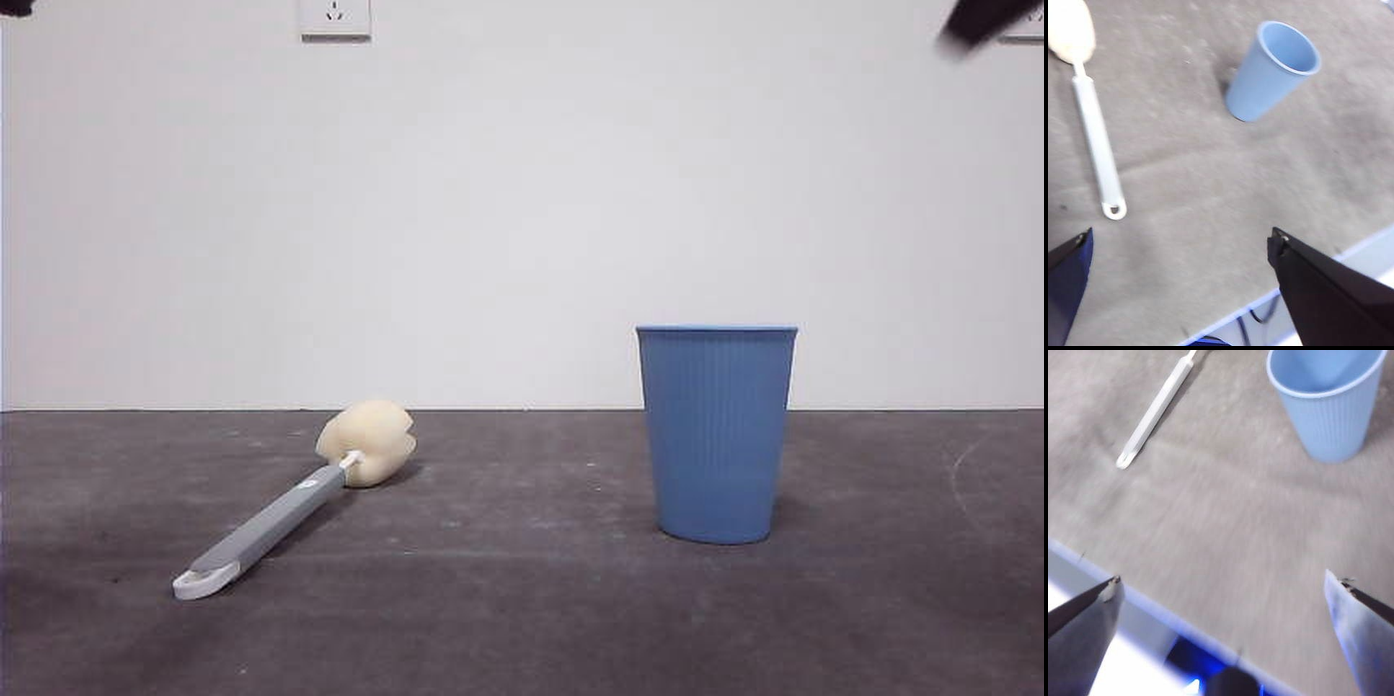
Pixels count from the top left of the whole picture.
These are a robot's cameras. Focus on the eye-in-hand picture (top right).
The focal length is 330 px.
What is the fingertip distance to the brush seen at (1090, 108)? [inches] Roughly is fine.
10 in.
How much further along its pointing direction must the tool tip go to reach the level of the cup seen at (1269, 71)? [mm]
254 mm.
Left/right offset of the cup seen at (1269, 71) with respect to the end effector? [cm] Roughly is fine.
9 cm right.
